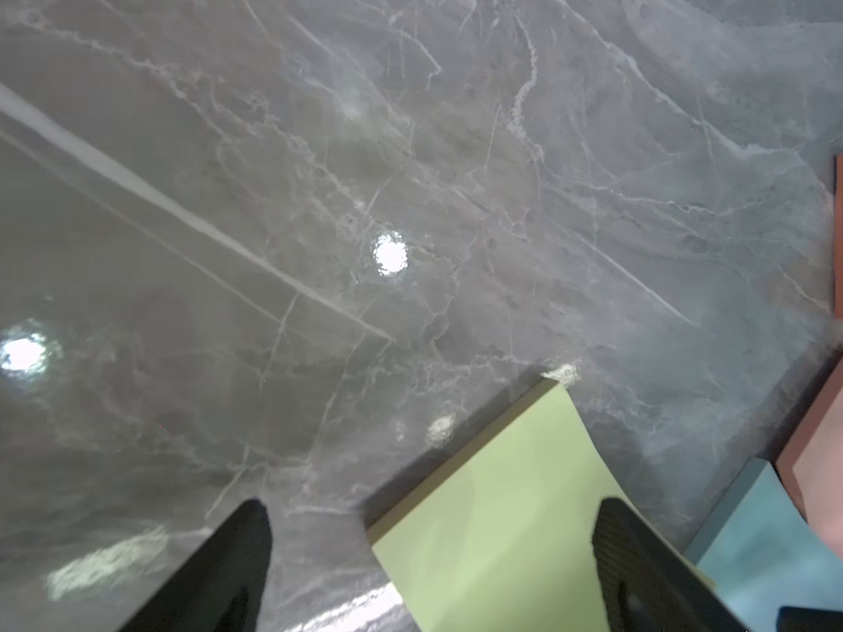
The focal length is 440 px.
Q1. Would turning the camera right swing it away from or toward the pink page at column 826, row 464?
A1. Toward

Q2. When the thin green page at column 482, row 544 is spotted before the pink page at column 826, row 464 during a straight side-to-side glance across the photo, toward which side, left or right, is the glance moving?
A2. Right

